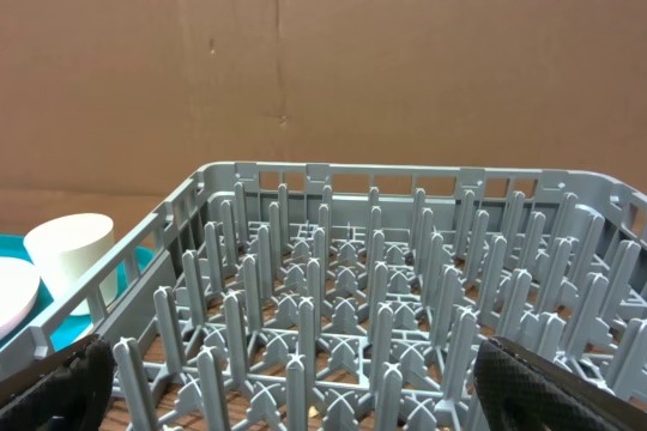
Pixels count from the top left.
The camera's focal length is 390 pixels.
- TCP approach offset of the cup near x=66, y=243: 9.6 inches
- end effector lateral offset to the cup near x=66, y=243: 8.4 inches to the left
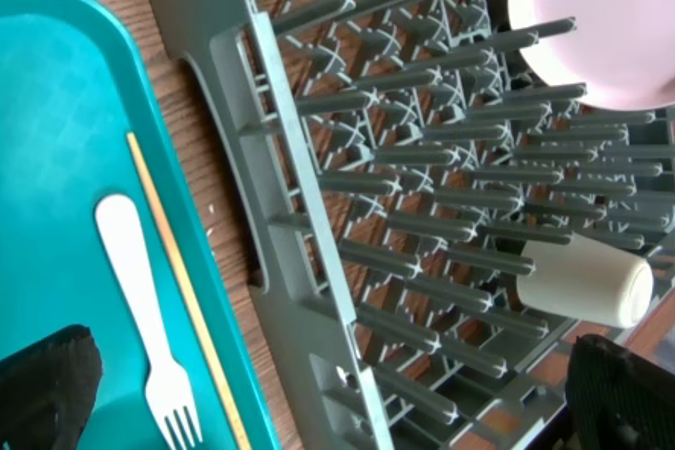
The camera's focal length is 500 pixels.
- TCP approach offset of the grey rack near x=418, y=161: 9.4 inches
- end effector lateral offset to the grey rack: 2.3 inches to the right
